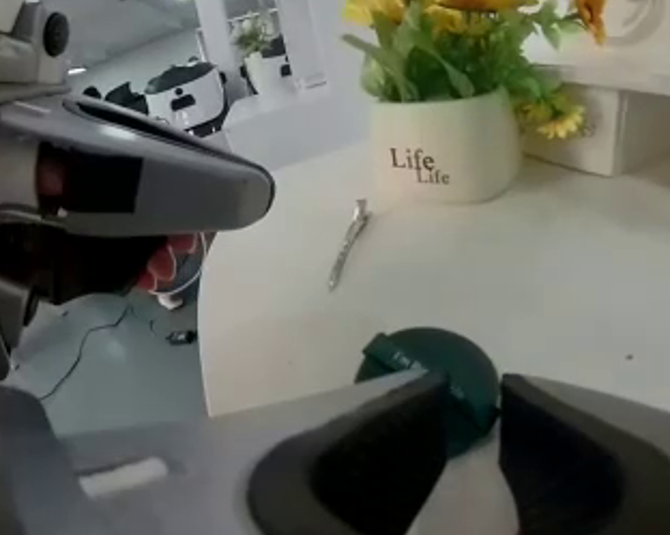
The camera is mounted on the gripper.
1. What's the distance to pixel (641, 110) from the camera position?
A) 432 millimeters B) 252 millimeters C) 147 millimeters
C
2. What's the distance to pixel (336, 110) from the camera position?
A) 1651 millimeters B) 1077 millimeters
B
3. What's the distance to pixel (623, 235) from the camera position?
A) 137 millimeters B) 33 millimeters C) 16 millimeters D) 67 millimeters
A
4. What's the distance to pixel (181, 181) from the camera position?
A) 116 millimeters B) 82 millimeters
A
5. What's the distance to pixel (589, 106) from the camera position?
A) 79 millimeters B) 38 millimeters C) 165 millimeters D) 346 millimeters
C
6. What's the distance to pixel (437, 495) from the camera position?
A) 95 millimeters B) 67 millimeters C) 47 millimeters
A
